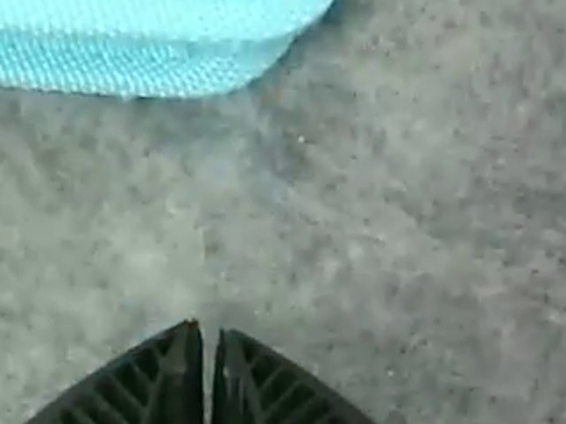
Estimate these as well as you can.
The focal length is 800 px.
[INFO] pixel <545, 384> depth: 14.0 cm
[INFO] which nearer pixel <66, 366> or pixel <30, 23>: pixel <30, 23>
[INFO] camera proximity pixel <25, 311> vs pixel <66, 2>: pixel <66, 2>
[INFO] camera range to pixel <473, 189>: 14.3 cm
